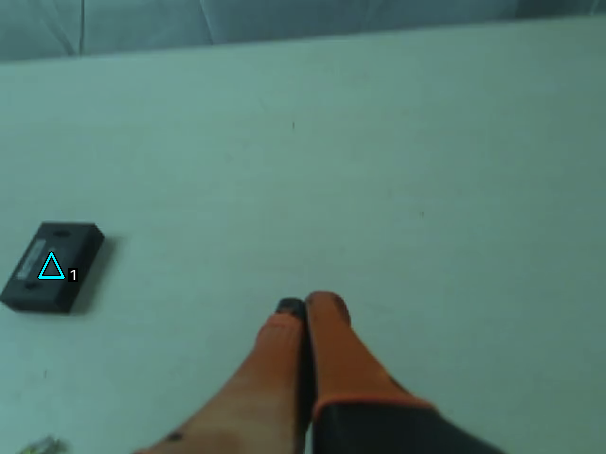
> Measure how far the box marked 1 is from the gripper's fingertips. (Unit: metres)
0.355 m
